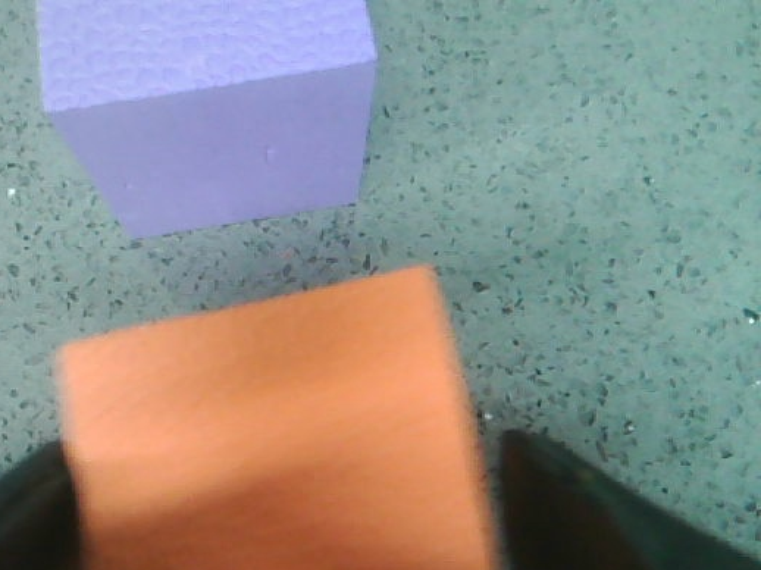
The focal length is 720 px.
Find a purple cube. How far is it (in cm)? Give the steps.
Pixel: (204, 110)
Edges: (52, 118), (368, 118)
Size in pixels = 368 - 52 = 316 px
Physical size ≈ 6.0 cm
Depth = focal length · physical size / size in pixels = 720 · 6.0 / 316 = 13.7 cm
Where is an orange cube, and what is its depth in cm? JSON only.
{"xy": [276, 462], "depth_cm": 10.7}
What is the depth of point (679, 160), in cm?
18.7
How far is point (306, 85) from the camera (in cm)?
13.2
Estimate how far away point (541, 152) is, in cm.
18.8
